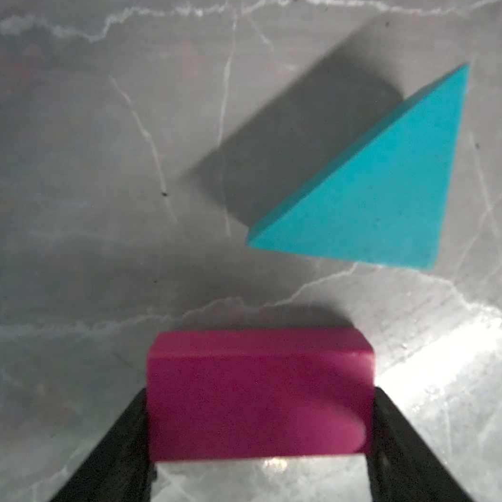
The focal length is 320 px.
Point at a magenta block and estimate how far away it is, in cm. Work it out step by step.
Position in the image: (254, 393)
Edge pixels: (147, 396), (373, 392)
Apparent size = √((373 − 147)² + (396 − 392)²) = 226 px
Real size ≈ 5.9 cm
Depth = focal length × real size / apparent size = 320 × 5.9 / 226 = 8.4 cm
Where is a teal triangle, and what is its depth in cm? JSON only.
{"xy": [366, 212], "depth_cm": 6.8}
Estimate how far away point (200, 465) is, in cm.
10.3
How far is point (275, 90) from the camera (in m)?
0.094
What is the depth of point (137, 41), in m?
0.094
